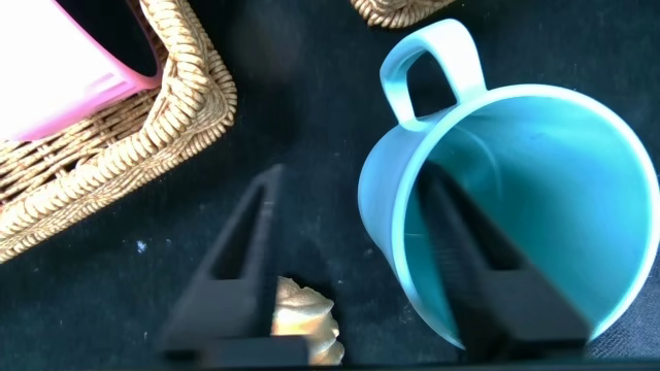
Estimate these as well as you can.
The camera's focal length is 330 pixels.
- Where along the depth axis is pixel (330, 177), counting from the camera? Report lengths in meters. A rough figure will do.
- 0.18 meters.
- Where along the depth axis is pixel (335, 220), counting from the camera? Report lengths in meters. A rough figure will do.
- 0.18 meters.
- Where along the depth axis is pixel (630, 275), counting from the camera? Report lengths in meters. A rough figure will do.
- 0.09 meters.
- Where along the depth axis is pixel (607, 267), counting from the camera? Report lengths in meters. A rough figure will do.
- 0.10 meters.
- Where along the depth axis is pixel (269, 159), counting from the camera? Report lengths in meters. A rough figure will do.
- 0.18 meters.
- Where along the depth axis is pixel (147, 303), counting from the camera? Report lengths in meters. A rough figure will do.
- 0.18 meters.
